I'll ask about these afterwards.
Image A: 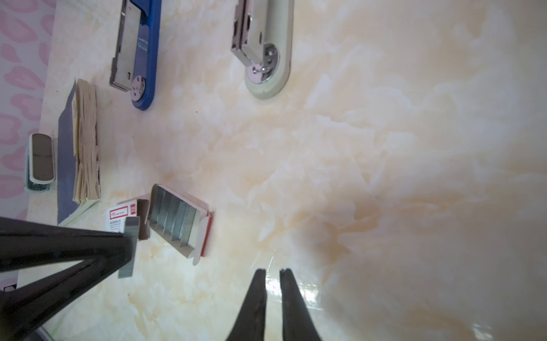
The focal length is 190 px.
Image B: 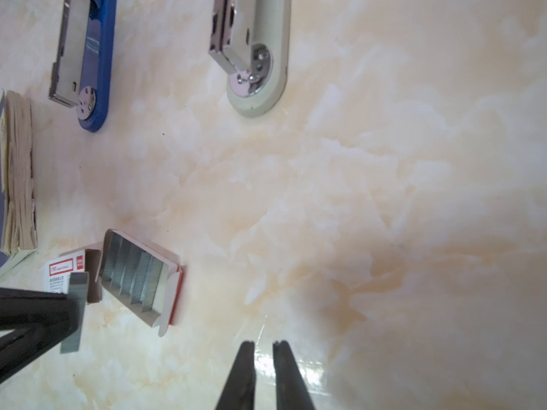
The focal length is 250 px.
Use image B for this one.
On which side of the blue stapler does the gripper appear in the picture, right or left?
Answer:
Right.
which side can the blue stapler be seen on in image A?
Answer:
Left.
